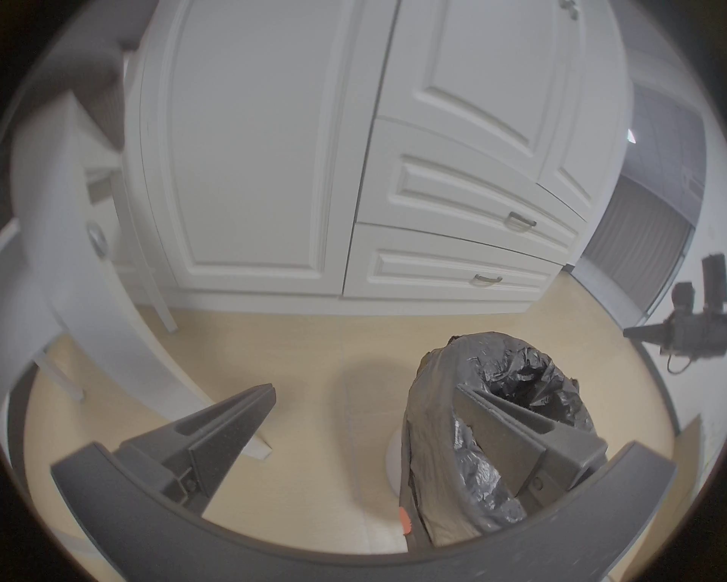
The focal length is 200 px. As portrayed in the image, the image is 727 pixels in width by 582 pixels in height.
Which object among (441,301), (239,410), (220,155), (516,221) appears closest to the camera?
(239,410)

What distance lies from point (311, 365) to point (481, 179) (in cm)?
51.6

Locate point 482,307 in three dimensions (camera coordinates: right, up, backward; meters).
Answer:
(0.406, -0.053, -0.605)

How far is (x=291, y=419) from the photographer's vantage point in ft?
1.003

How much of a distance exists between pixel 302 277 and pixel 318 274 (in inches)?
1.40

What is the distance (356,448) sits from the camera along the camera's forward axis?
0.956ft

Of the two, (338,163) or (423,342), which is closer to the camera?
(338,163)

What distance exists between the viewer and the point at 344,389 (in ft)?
1.223

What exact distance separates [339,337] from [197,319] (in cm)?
36.9

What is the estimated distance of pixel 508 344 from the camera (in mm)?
192

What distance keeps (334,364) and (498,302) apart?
578 millimetres

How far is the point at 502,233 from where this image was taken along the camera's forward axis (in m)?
0.406

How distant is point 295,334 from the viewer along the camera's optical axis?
44.7 centimetres

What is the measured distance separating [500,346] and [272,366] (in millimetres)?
402

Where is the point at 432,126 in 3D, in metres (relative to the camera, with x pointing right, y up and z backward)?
(0.113, 0.268, -0.250)

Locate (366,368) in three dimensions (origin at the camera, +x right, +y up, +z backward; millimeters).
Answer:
(8, -170, -418)

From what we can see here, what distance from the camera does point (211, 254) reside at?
333 mm

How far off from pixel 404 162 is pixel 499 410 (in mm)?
346

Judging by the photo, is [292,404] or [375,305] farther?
[375,305]

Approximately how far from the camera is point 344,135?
24.8 centimetres

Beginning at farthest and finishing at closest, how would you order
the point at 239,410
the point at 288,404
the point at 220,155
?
the point at 288,404
the point at 220,155
the point at 239,410

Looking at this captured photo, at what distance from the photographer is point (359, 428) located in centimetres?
31.9

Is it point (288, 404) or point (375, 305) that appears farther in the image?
point (375, 305)
